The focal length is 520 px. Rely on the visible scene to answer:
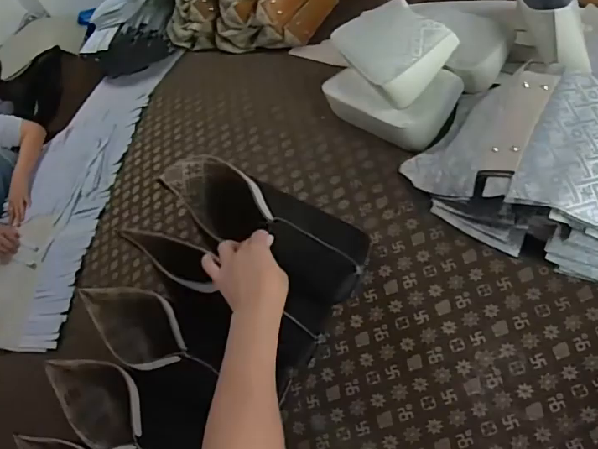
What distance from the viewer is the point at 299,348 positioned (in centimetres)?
79.1

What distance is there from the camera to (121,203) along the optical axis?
1.23 metres

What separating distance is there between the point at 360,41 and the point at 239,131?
373mm

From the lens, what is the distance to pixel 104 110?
5.157 ft

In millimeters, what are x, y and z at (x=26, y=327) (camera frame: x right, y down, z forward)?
(-707, 224, 1165)

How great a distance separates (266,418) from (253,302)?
0.440ft

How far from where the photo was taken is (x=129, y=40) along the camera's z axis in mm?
1473

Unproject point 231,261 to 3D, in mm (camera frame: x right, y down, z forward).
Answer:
(-78, 41, 593)

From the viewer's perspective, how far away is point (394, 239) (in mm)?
835

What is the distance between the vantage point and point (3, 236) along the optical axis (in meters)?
1.36

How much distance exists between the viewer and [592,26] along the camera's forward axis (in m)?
0.92

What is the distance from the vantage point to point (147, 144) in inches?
52.48

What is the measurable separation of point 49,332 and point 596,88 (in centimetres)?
121.5

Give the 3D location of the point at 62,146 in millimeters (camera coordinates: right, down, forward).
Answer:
(-788, -271, 1567)

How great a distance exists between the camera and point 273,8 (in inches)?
48.12

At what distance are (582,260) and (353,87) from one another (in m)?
0.54
